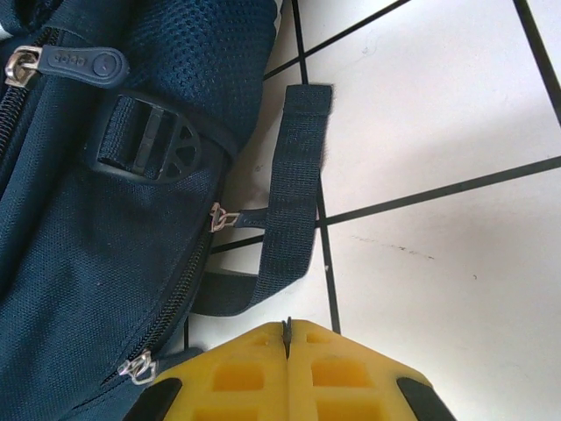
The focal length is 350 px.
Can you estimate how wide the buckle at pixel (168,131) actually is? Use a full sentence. The buckle at pixel (168,131) is approximately 4.0 centimeters in width.
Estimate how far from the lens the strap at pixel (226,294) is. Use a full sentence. The strap at pixel (226,294) appears at a camera distance of 18.9 centimeters.
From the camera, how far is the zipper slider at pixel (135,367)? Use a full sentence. The estimated depth of the zipper slider at pixel (135,367) from the camera is 15.5 centimeters.
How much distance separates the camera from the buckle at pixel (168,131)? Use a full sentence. The distance between the lens and the buckle at pixel (168,131) is 13.5 centimeters.
